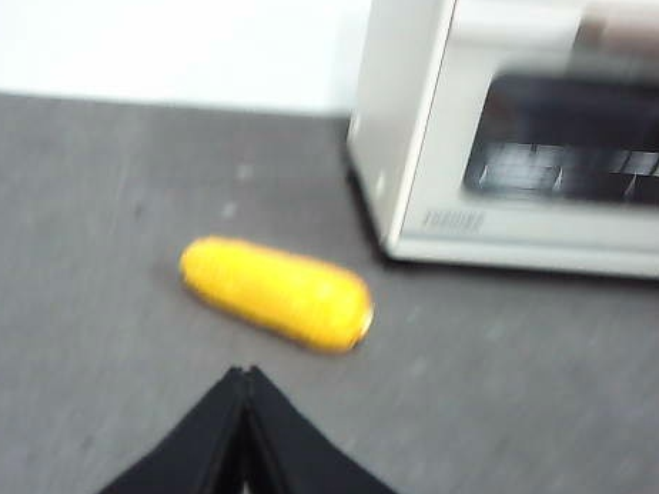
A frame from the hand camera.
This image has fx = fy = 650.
* **hand move to the oven at pixel (531, 127):** 18 cm to the right, 0 cm up, 31 cm forward.
* **the yellow vegetable at pixel (277, 293) lateral offset:** 2 cm to the right.
